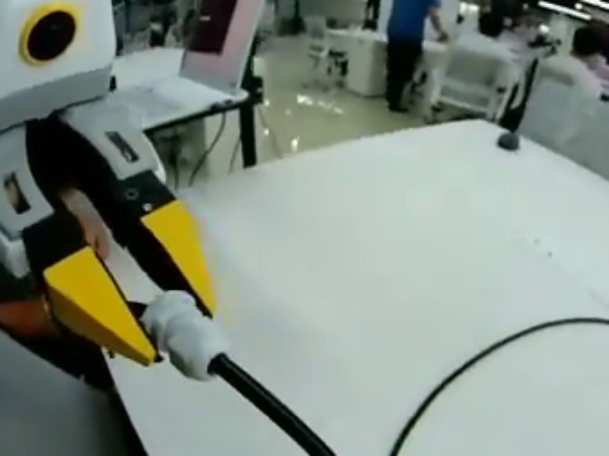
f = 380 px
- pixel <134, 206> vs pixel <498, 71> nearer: pixel <134, 206>
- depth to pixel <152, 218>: 0.15 metres
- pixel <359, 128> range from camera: 3.22 metres
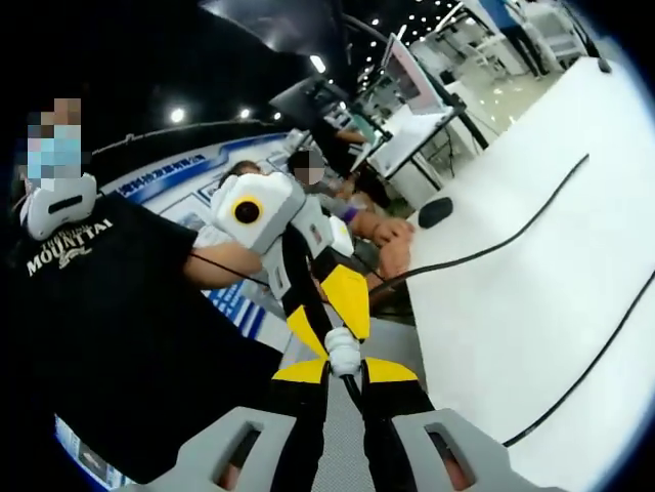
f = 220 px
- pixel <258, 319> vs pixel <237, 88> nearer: pixel <258, 319>
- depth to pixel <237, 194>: 0.16 metres
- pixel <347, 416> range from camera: 0.23 metres
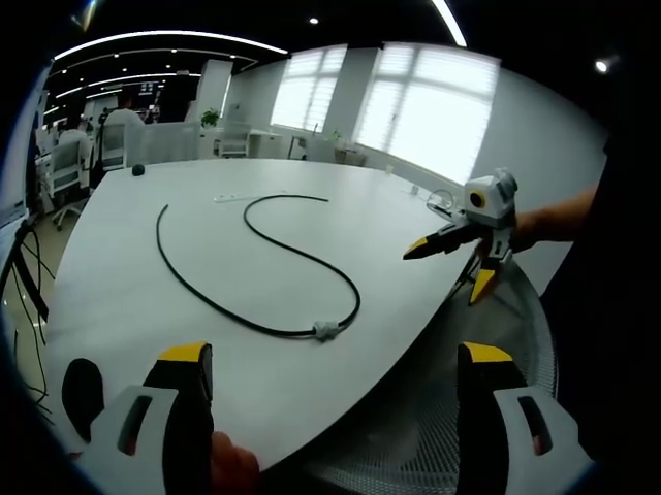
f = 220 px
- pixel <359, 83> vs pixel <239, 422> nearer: pixel <239, 422>
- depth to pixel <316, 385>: 0.22 metres
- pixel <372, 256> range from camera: 0.52 metres
